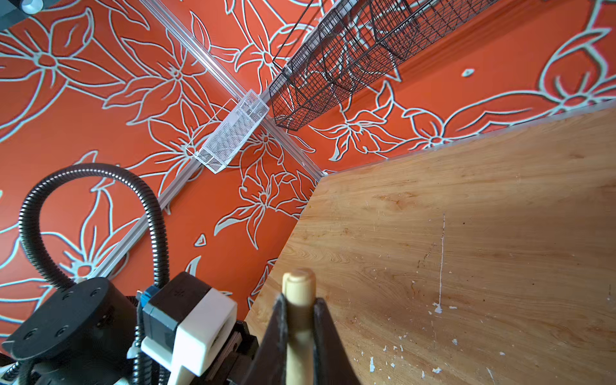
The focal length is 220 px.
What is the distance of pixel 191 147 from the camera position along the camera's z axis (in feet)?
2.42

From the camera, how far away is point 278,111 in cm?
80.7

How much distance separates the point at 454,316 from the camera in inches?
12.65

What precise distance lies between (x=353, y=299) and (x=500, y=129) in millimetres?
463

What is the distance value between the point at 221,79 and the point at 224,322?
85.2 cm

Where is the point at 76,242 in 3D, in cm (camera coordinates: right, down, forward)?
(-58.3, 13.6, 55.9)

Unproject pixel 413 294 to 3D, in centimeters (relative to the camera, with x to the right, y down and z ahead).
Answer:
(19.9, 17.9, 38.2)

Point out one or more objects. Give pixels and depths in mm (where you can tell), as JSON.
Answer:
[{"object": "short beige plastic pen cap", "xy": [299, 283], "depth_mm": 85}, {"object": "light wooden tabletop", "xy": [466, 250], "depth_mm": 362}, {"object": "looping black ribbed cable", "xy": [89, 170]}]

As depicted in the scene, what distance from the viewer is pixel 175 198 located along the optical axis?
690mm

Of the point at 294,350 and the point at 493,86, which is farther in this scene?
the point at 493,86

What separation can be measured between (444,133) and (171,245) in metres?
0.84

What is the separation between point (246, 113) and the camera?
725 millimetres

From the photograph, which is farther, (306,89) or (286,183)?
(286,183)

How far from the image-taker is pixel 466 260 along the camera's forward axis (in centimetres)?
35.4

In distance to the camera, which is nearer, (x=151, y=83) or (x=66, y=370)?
(x=66, y=370)

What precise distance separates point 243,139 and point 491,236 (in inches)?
25.62

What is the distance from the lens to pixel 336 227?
0.67m

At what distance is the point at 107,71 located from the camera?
63.6 centimetres
